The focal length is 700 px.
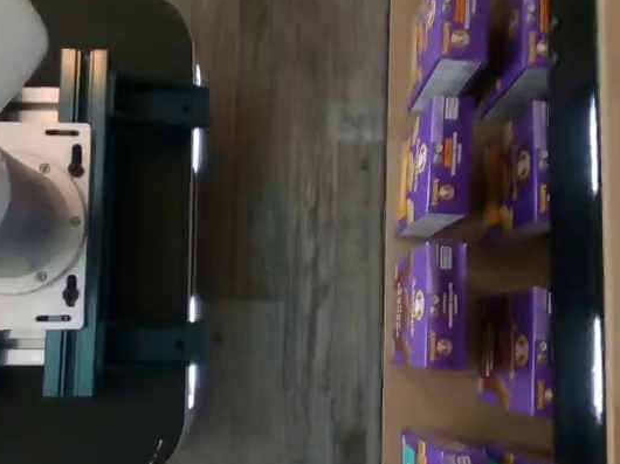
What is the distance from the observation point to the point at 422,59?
90.7cm

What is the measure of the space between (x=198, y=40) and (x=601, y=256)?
874mm

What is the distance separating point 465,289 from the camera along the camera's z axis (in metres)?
0.775

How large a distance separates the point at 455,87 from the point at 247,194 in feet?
1.134

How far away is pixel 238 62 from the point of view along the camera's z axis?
1.088m

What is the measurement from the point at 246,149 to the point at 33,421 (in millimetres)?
529

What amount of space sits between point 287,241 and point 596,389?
2.420ft

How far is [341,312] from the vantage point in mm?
1036

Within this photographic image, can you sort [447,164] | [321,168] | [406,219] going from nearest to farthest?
1. [447,164]
2. [406,219]
3. [321,168]

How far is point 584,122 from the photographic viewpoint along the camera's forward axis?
0.361 meters

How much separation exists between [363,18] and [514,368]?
0.590 m

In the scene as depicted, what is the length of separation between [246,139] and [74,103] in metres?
0.429

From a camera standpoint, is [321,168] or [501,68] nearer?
[501,68]

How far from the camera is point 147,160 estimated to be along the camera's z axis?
72.1cm

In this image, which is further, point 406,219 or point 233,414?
point 233,414

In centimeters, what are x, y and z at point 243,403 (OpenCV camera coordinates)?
(-9.5, 24.6, 100.9)

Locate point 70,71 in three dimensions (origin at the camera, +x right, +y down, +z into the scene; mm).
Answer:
(-225, -151, 663)

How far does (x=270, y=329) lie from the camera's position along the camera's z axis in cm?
102.6

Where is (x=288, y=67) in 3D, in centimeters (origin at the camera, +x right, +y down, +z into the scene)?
(-3.4, -25.5, 109.0)

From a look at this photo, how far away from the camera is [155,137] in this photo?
72.4 centimetres

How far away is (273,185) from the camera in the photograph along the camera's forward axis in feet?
3.475

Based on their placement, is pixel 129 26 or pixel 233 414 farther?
pixel 233 414

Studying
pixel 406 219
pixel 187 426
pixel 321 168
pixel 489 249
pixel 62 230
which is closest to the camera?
pixel 62 230
